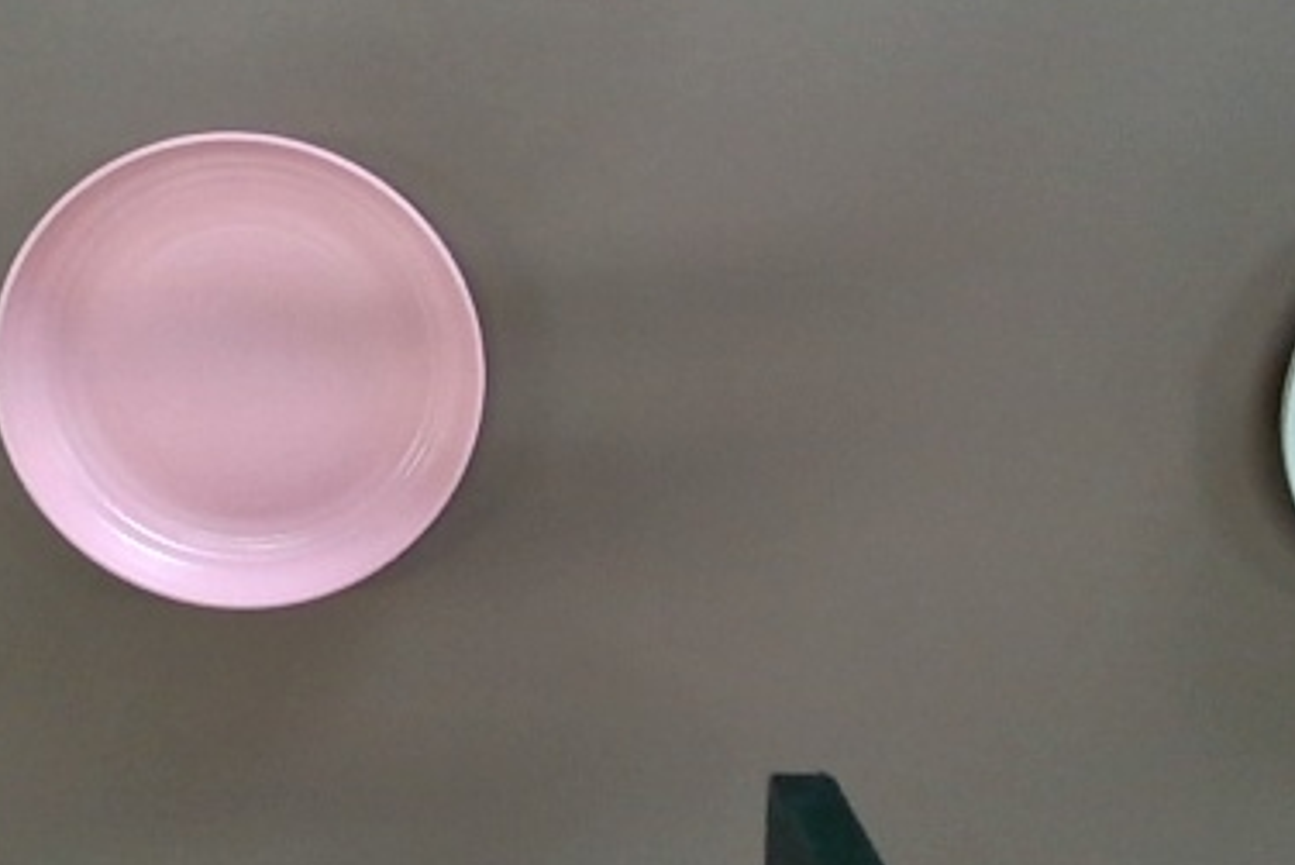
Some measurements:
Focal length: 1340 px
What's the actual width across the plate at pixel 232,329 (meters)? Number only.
0.197
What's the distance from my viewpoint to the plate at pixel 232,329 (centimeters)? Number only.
55.8
